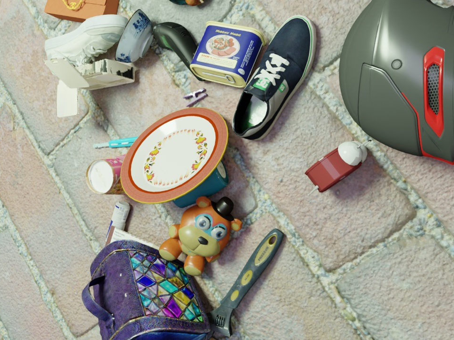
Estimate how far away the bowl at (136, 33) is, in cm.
87.6
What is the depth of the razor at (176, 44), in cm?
85.9
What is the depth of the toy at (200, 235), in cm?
82.5
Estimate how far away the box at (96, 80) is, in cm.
87.9
